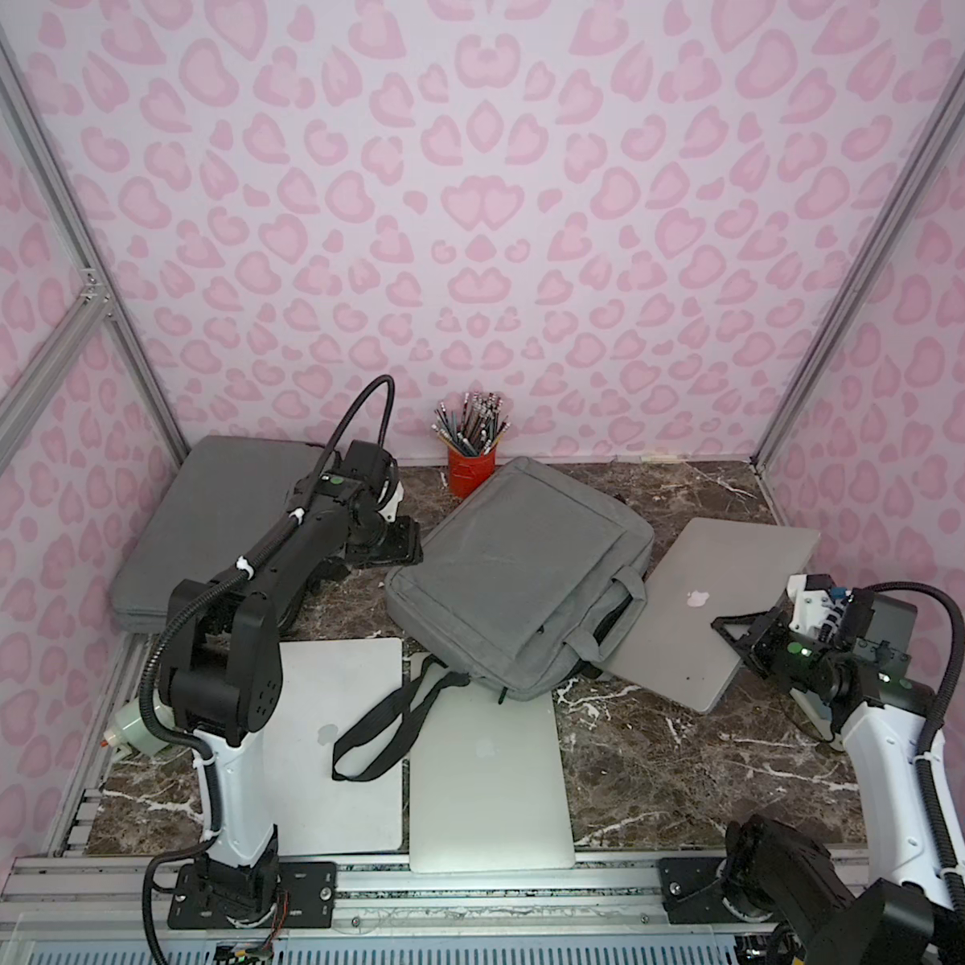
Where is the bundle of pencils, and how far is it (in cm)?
(473, 431), 111.3 cm
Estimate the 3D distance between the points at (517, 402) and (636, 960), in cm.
87.6
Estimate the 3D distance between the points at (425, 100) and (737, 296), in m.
0.58
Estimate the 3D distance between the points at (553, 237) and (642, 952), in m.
0.97
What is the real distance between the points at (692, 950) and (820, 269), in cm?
99.4
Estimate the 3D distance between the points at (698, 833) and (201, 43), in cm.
119.2
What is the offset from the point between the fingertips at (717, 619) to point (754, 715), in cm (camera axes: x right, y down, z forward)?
9.3, 15.7, 8.3
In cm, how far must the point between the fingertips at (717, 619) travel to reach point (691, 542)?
20.4
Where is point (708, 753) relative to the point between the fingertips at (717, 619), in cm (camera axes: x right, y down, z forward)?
1.0, 20.1, 5.0
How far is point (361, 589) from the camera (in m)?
1.05
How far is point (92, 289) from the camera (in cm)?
92.5
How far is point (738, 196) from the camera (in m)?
0.88
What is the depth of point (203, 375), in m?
1.11
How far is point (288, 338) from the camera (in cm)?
106.1
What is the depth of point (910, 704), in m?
0.54
